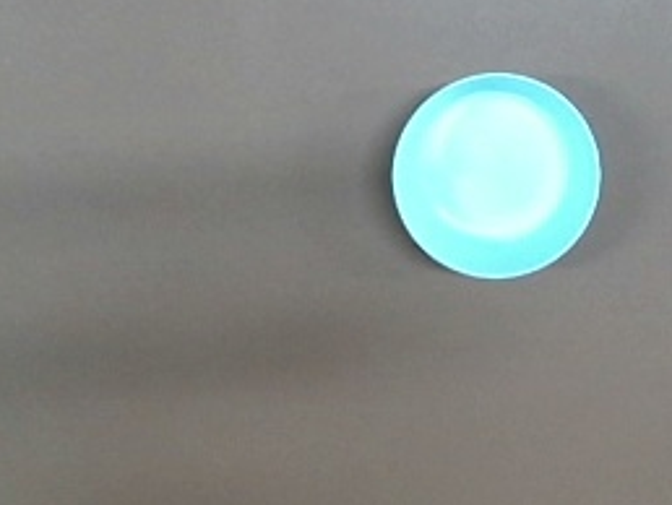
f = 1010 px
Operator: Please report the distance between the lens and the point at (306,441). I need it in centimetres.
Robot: 67.3 centimeters
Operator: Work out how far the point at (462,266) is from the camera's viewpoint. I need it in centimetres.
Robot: 60.2 centimeters
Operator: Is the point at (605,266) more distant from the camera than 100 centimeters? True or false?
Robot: false
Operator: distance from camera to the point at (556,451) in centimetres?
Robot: 65.6 centimeters
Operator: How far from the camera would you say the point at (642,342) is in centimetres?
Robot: 63.3 centimeters
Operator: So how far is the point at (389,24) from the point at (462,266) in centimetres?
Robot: 15.2 centimeters
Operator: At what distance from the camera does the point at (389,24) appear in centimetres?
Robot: 60.6 centimeters
